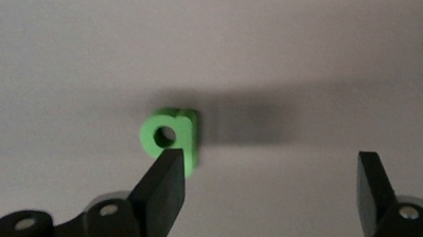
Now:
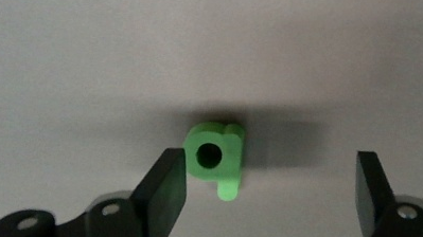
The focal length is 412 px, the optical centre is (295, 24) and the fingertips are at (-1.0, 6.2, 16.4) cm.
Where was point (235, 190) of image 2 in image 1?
[190, 167]
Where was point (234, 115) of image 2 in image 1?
[198, 99]
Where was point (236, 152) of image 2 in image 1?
[189, 133]
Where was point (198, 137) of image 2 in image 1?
[154, 120]
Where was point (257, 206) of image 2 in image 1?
[214, 181]
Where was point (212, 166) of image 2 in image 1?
[167, 145]
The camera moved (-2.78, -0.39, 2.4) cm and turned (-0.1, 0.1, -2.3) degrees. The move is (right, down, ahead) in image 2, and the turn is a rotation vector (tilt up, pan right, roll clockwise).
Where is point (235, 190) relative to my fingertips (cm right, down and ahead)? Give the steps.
Match in image 1: (190, 167)
Lens distortion: small
Without the rotation = (190, 167) rotated by (0.1, -0.1, 2.3) degrees = (184, 162)
Shift in x = 184 - 235 = -51 px
Pixels from centre = 184 - 295 = -111 px
Depth = (focal length * move right - pixels from centre * move ahead) / shift = (412 * (-2.78) - (-111) * 2.4) / (-51) = (-1145.36 - (-266.4)) / (-51) = -878.96 / (-51) = 17.2 cm
Right of the camera = (x - centre x) * depth / focal length = (235 - 295) * 17.2 / 412 = -2.5 cm
Down from the camera = (y - centre y) * depth / focal length = (190 - 24) * 17.2 / 412 = 6.9 cm
Offset = (right, down, depth) - fingertips = (-2.5, 6.9, 17.2) - (-1.0, 6.2, 16.4) = (-1.5, 0.7, 0.8) cm
Between the fingers? maybe
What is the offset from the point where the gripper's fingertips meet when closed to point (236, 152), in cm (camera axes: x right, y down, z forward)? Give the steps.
Match in image 1: (189, 133)
Lens distortion: small
Without the rotation = (189, 133) rotated by (0.1, -0.1, 2.3) degrees = (184, 128)
Shift in x = 184 - 236 = -52 px
Pixels from centre = 184 - 295 = -111 px
Depth = (focal length * move right - pixels from centre * move ahead) / shift = (412 * (-2.78) - (-111) * 2.4) / (-52) = (-1145.36 - (-266.4)) / (-52) = -878.96 / (-52) = 16.9 cm
Right of the camera = (x - centre x) * depth / focal length = (236 - 295) * 16.9 / 412 = -2.4 cm
Down from the camera = (y - centre y) * depth / focal length = (152 - 24) * 16.9 / 412 = 5.3 cm
Offset = (right, down, depth) - fingertips = (-2.4, 5.3, 16.9) - (-1.0, 6.2, 16.4) = (-1.4, -0.9, 0.5) cm
Between the fingers? maybe
